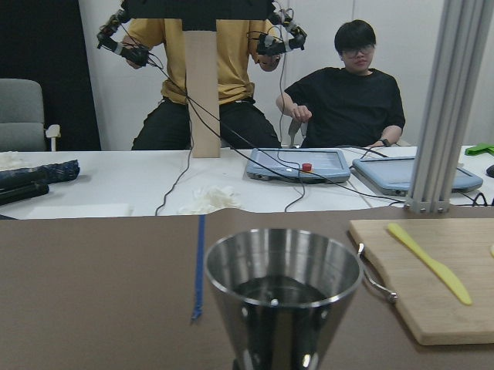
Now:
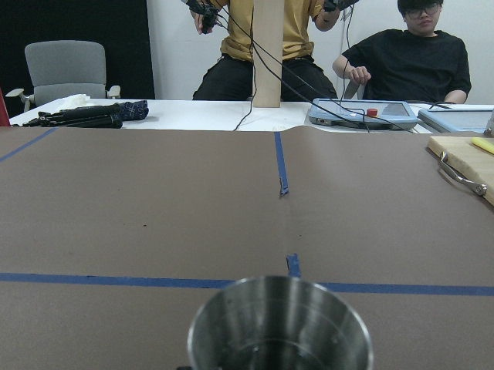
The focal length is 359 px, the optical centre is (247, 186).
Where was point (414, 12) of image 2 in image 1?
[350, 52]
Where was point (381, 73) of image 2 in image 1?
[322, 110]
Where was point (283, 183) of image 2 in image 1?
[197, 300]
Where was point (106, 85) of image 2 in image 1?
[44, 124]
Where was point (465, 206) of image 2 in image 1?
[375, 320]
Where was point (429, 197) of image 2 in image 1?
hidden
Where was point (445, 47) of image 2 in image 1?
[380, 85]
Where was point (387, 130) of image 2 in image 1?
[321, 185]
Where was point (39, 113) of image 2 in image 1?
out of view
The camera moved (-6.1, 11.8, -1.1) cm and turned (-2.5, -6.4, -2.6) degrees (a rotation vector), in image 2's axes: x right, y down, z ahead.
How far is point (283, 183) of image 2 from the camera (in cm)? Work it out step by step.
In image 1: (197, 300)
Lens distortion: small
With the camera's turn undone = (197, 300) rotated by (2.5, 6.4, 2.6) degrees = (233, 281)
Shift in y = 281 - 183 = 98 px
Pixels from centre = 281 - 186 = 95 px
Depth = (focal length · move down - pixels from centre · move ahead) / shift = (359 · 11.8 - 95 · (-1.1)) / 98 = (4236.2 - (-104.5)) / 98 = 4340.7 / 98 = 44.3 cm
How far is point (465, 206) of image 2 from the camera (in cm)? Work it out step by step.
In image 1: (375, 320)
Lens distortion: small
With the camera's turn undone = (375, 320) rotated by (2.5, 6.4, 2.6) degrees = (414, 315)
Shift in y = 315 - 206 = 109 px
Pixels from centre = 315 - 186 = 129 px
Depth = (focal length · move down - pixels from centre · move ahead) / shift = (359 · 11.8 - 129 · (-1.1)) / 109 = (4236.2 - (-141.9)) / 109 = 4378.1 / 109 = 40.2 cm
